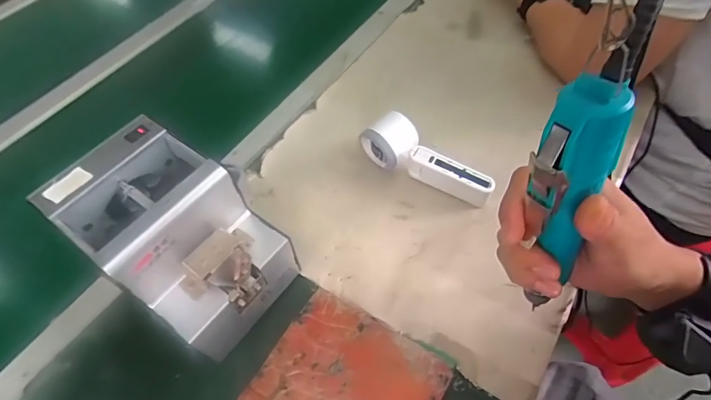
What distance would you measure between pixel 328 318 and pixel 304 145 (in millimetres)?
249

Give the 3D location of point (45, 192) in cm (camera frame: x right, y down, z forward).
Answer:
(-25.9, -0.6, 34.8)

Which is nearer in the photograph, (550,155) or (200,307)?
(550,155)

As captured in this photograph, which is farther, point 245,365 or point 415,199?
point 415,199

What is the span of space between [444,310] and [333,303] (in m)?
0.114

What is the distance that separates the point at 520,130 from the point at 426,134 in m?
0.124

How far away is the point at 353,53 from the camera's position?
0.665 metres

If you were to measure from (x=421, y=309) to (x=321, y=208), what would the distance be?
16.7 centimetres

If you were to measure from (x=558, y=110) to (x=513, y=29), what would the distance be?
20.64 inches

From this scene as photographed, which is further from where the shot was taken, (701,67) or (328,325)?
(701,67)

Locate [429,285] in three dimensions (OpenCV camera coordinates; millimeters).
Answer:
(77, 89, 433)

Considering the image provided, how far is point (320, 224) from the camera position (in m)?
0.490

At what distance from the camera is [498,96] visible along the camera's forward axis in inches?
22.98

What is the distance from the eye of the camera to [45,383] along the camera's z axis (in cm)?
39.4

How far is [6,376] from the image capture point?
419 millimetres

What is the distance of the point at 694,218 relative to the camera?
0.611 metres

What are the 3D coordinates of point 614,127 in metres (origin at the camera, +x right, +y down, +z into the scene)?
(0.124, -0.034, 0.199)

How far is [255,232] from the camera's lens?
0.394 meters

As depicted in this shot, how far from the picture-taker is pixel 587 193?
22.8cm

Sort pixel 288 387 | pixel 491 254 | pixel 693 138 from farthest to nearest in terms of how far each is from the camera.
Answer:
pixel 693 138 > pixel 491 254 > pixel 288 387

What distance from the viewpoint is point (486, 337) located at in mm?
405

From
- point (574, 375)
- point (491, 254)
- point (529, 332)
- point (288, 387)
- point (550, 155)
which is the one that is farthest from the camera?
point (574, 375)

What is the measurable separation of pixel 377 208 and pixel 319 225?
0.235 feet
